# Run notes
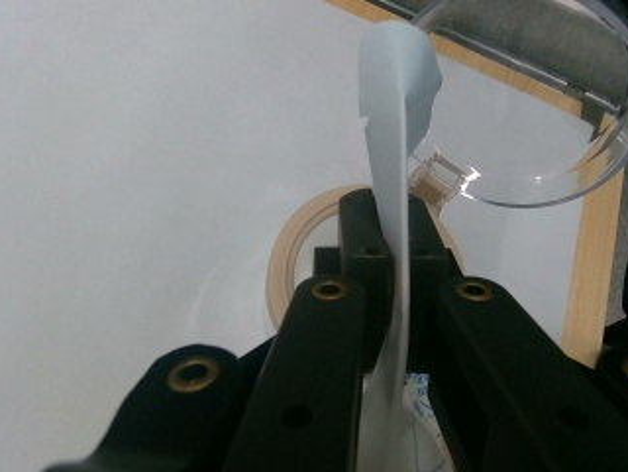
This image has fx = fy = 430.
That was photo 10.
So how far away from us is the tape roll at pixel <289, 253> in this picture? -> approx. 169 mm
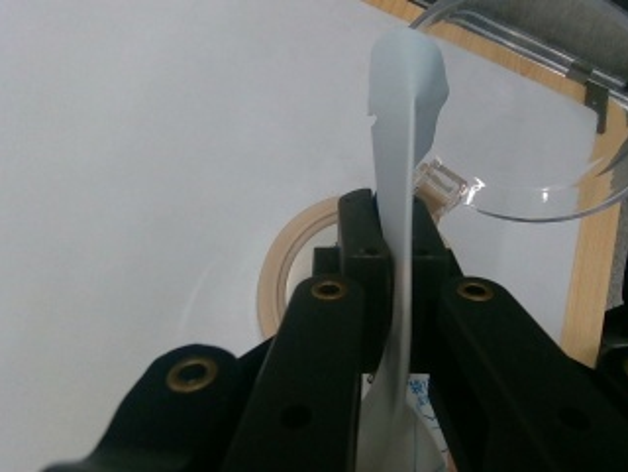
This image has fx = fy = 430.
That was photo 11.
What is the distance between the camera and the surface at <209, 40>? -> approx. 285 mm
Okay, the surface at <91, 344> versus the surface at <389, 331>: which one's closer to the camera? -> the surface at <389, 331>
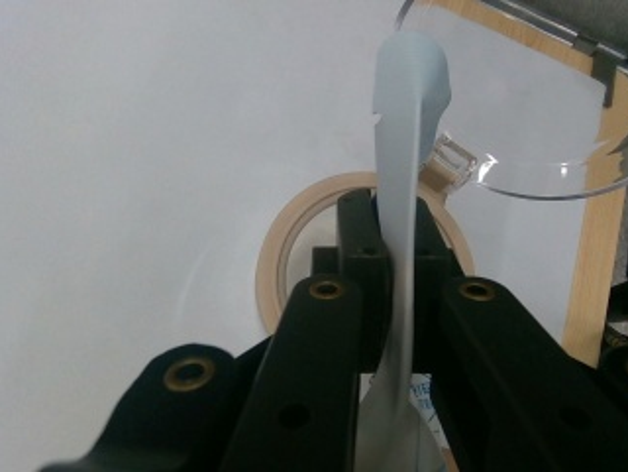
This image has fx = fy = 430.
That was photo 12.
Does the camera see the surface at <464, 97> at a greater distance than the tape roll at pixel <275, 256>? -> yes
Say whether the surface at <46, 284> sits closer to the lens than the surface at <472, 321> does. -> no
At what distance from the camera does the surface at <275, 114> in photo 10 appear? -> approx. 293 mm
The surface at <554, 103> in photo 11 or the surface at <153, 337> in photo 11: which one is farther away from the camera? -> the surface at <554, 103> in photo 11
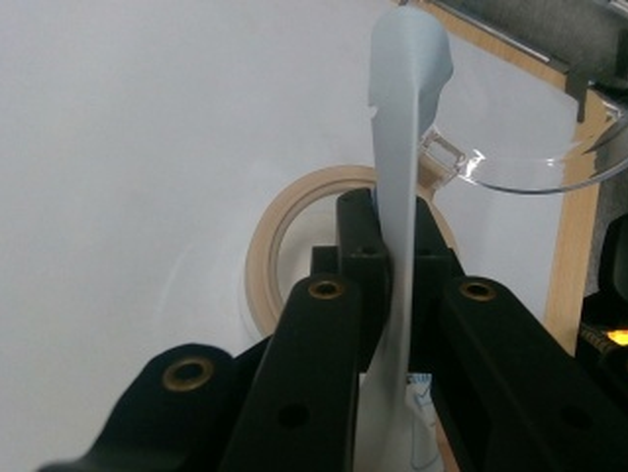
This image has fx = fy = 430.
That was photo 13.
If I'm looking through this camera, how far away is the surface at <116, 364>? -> approx. 218 mm
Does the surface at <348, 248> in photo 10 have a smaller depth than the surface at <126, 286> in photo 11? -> yes
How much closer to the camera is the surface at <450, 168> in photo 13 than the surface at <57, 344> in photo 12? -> 66 mm
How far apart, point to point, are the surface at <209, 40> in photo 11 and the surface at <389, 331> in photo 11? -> approx. 261 mm
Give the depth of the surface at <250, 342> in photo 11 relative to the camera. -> approx. 242 mm
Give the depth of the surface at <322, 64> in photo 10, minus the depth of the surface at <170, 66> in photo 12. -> 52 mm
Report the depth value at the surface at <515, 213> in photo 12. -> approx. 276 mm
